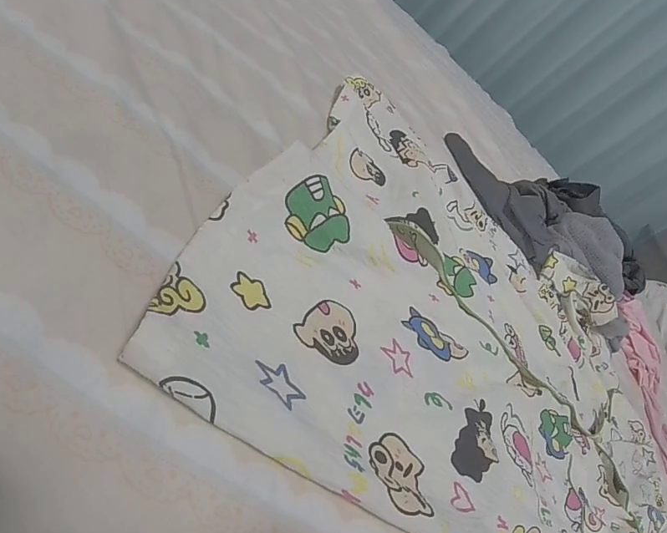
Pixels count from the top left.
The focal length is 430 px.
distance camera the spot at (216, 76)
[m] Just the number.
0.316
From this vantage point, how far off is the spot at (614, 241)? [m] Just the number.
0.641
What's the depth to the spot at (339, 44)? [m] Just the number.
0.558
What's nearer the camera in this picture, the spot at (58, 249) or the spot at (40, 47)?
spot at (58, 249)
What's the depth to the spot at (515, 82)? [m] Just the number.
1.498
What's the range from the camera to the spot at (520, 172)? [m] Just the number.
0.881
